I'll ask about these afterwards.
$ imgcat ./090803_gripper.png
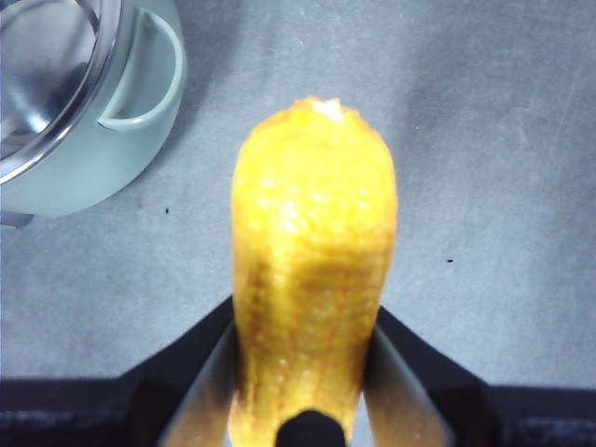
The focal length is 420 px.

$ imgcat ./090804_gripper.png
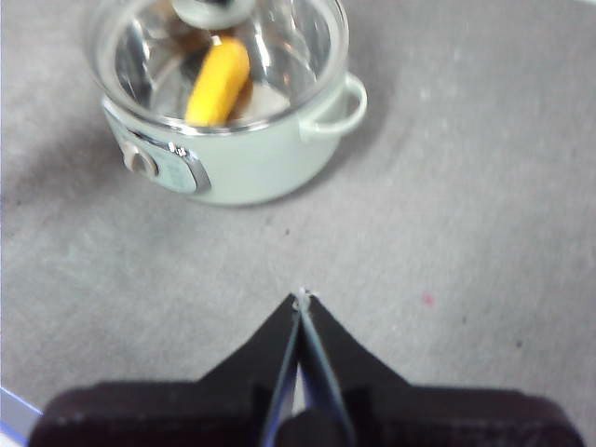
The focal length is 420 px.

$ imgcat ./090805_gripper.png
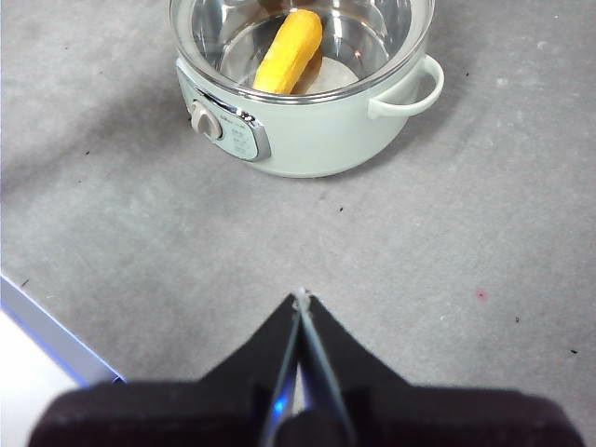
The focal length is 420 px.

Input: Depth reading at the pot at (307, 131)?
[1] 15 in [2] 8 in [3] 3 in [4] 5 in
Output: 1
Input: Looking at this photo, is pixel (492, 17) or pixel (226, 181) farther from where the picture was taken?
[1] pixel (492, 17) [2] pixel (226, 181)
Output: 1
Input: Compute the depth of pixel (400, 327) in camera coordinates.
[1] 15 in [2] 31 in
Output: 1
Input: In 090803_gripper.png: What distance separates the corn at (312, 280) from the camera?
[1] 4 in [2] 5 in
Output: 1
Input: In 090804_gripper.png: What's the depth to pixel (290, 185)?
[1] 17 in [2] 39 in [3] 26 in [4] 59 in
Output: 1
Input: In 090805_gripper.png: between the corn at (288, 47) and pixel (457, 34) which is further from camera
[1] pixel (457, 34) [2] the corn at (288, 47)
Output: 1
